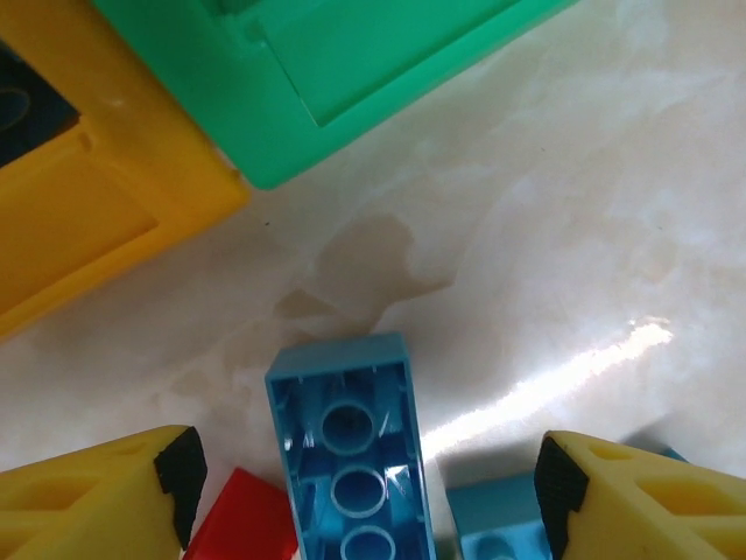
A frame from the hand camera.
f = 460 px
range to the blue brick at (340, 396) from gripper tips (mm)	14
